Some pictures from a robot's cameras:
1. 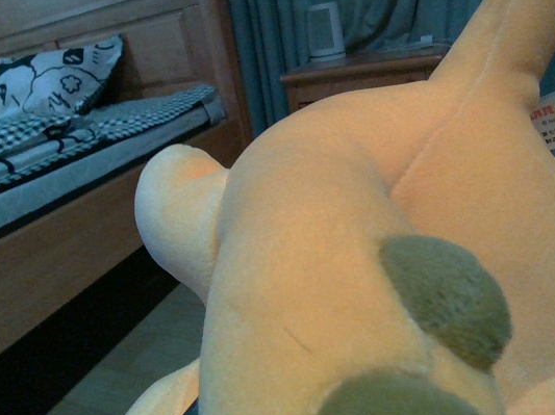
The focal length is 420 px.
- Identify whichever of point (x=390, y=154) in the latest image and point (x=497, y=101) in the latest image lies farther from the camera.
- point (x=497, y=101) in the latest image
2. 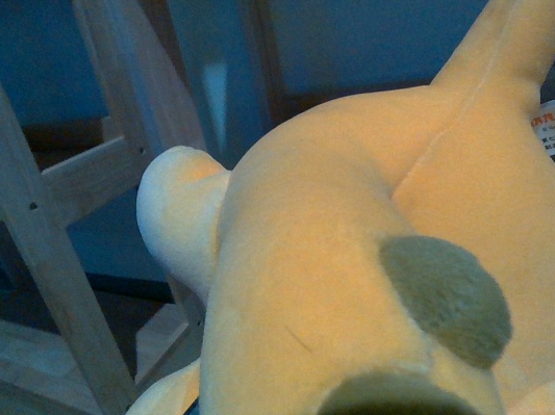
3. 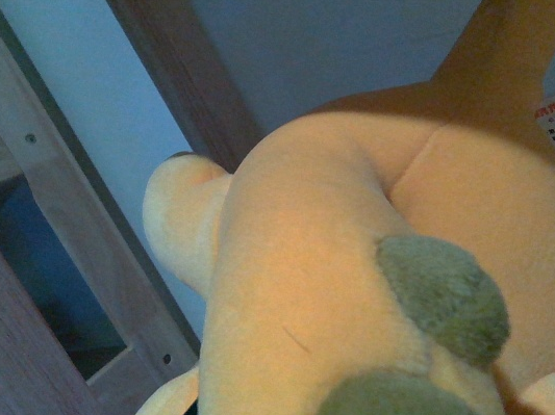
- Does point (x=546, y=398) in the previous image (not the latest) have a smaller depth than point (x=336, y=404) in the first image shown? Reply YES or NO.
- NO
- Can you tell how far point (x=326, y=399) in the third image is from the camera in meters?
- roughly 0.068 m
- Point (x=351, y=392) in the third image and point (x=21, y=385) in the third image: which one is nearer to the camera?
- point (x=351, y=392) in the third image
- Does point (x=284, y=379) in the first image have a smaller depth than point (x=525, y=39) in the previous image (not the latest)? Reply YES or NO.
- YES
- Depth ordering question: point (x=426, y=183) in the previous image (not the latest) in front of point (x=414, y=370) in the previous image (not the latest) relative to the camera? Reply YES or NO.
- NO
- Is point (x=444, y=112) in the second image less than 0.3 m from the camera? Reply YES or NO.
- YES
